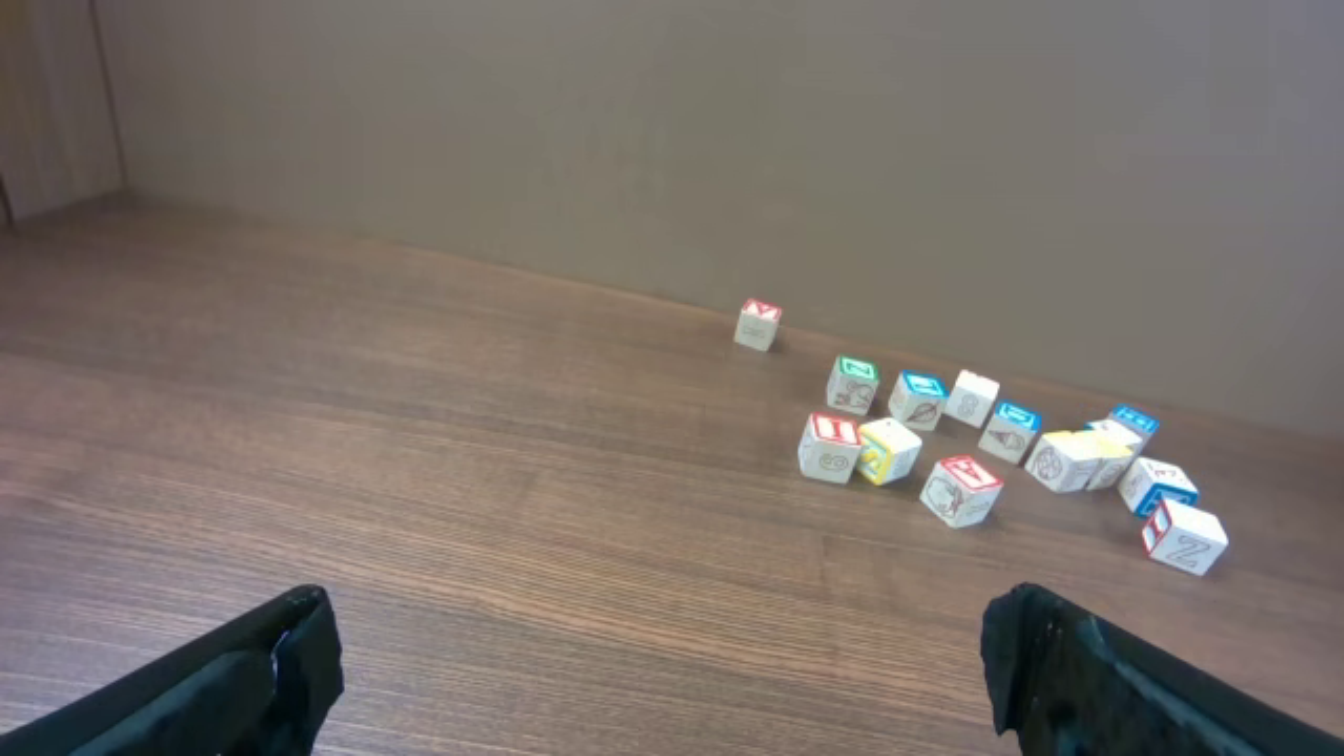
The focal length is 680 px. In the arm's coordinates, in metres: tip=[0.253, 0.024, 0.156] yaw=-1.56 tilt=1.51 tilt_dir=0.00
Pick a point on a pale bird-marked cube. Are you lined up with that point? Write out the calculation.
Pale bird-marked cube: at (1183, 532)
Where the gripper would land if lowered vertically: below the image
Offset right in the image ≈ 0.344 m
Offset up in the image ≈ 0.243 m
Image right, in the arm's axes = (cos(yaw), sin(yaw)) = (cos(-1.56), sin(-1.56)) = (0.011, -1.000)
Image up, in the arm's axes = (-sin(yaw), cos(yaw)) = (1.000, 0.011)
Move = offset right · image right + offset up · image up = 0.344 · (0.011, -1.000) + 0.243 · (1.000, 0.011) = (0.247, -0.341) m
Goal = tip + move = (0.253, 0.024) + (0.247, -0.341) = (0.500, -0.317) m
Length of the move = √(0.247² + (-0.341)²) = 0.421 m
Lined up (within 0.02 m)? 0.421 ≥ 0.02, so no
